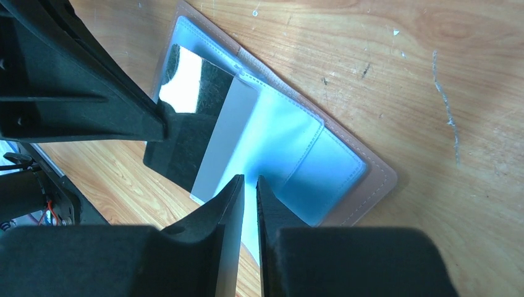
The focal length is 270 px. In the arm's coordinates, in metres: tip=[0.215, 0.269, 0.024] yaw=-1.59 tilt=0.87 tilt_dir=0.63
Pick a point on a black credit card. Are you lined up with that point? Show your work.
Black credit card: at (186, 149)
Going straight down, the gripper lands at: (259, 177)
Offset right in the picture: about -0.043 m
Offset up in the picture: about 0.014 m
Picture right, in the arm's axes = (cos(yaw), sin(yaw)) = (cos(-1.59), sin(-1.59)) = (-0.019, -1.000)
Picture up, in the arm's axes = (-sin(yaw), cos(yaw)) = (1.000, -0.019)
Move = offset right * picture right + offset up * picture up = -0.043 * (-0.019, -1.000) + 0.014 * (1.000, -0.019) = (0.015, 0.043) m
Goal = tip + move = (0.215, 0.269) + (0.015, 0.043) = (0.230, 0.312) m
Distance to move = sqrt(0.015^2 + 0.043^2) = 0.046 m
Lined up (within 0.02 m)? 0.046 >= 0.02, so no
